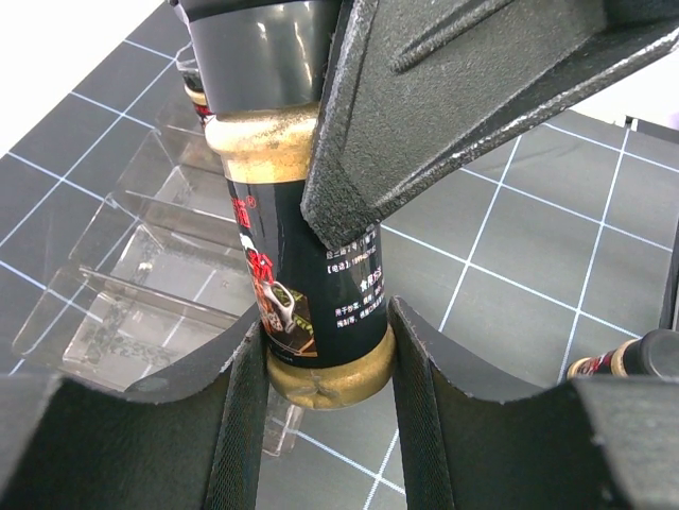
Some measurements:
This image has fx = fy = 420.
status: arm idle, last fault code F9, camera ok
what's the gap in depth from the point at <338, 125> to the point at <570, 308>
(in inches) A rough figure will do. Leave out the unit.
12
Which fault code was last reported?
Fault code F9
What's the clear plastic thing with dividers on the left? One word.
Tray
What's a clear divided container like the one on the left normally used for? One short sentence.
It's used to keep small items sorted in separate compartments.
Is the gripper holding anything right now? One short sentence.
Yes, it's holding a seasoning bottle with a black label and a dark cap.
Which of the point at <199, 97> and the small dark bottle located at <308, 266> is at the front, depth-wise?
small dark bottle located at <308, 266>
